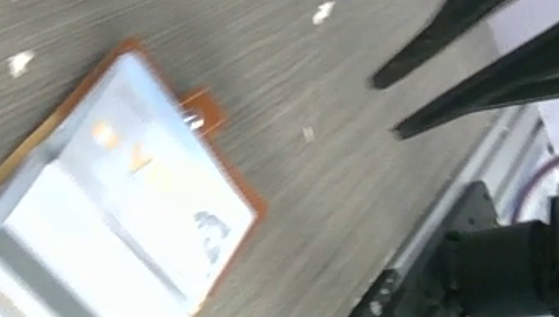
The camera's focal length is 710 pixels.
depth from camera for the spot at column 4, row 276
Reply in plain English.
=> It's about 21.4 cm away.
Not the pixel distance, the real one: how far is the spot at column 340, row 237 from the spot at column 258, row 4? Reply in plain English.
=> It's about 13.7 cm.
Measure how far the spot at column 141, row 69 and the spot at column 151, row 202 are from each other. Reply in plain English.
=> Roughly 5.6 cm in a straight line.
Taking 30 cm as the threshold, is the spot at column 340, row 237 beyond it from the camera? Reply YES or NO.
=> YES
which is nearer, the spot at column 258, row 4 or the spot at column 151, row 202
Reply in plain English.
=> the spot at column 151, row 202
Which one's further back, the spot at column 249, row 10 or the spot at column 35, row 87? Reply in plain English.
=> The spot at column 249, row 10 lies farther out.
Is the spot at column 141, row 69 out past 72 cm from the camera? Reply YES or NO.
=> NO
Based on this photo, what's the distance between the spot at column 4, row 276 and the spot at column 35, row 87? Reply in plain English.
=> Best guess: 8.4 cm.
